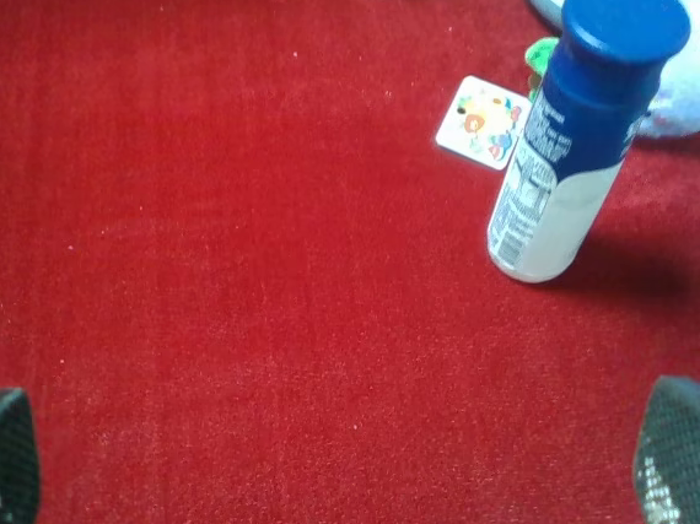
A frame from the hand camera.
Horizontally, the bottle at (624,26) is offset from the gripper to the right.
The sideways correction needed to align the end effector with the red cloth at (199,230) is 0.072m left.
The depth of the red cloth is 0.456m.
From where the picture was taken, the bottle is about 0.294m away.
